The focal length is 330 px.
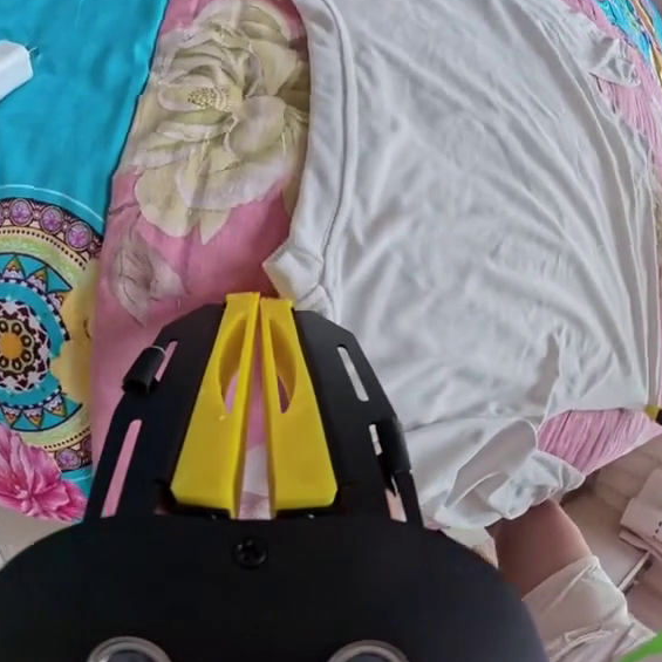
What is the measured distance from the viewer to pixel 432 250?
0.744ft

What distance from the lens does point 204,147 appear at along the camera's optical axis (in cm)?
16.8

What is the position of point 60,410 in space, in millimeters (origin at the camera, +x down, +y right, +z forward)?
(58, -171, 164)

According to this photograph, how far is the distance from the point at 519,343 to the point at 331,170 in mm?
217

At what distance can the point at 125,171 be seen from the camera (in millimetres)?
150

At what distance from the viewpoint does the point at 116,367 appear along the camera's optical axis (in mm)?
164

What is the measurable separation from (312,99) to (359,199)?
0.246 feet

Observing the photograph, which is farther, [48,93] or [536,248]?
[536,248]

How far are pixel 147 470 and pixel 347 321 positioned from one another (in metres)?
0.159

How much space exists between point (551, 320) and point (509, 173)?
0.463ft

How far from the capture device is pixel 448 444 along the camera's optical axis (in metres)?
0.260

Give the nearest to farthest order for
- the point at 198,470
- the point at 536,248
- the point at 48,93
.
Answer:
1. the point at 198,470
2. the point at 48,93
3. the point at 536,248

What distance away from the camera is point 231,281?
0.590 feet

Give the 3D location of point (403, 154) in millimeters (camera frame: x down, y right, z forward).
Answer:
(-122, 56, 212)

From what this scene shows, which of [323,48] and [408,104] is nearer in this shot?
[323,48]

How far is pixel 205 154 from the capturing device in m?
0.169

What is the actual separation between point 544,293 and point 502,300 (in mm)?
65

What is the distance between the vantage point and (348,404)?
85 mm

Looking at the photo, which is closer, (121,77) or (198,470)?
(198,470)

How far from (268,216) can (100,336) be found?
124 mm

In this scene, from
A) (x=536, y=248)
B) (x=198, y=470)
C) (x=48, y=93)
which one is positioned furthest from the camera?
(x=536, y=248)

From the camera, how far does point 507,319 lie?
263mm

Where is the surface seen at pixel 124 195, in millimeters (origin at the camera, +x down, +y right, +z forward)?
(-77, -115, 151)
